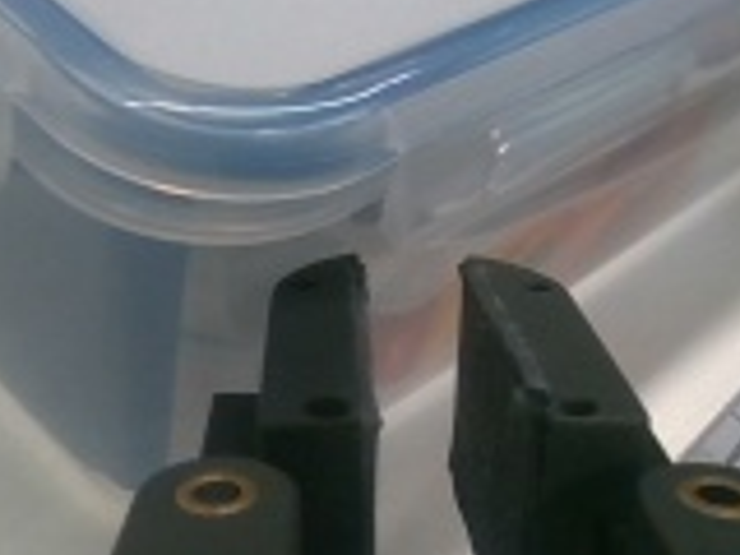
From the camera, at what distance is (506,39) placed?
0.10 meters

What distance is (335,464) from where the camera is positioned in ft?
0.25

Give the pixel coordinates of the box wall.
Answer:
(57, 302)

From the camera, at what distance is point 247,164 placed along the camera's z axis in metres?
0.08

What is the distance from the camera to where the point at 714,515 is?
0.212 feet

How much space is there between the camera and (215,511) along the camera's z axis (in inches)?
2.52
